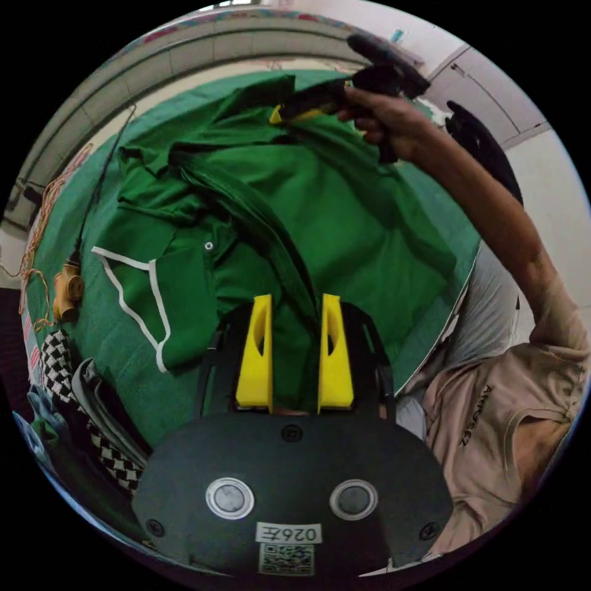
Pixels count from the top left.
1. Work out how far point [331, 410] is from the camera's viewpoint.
6.2 centimetres
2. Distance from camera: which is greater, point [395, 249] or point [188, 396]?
Point [395, 249]
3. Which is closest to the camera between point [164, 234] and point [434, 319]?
Point [164, 234]
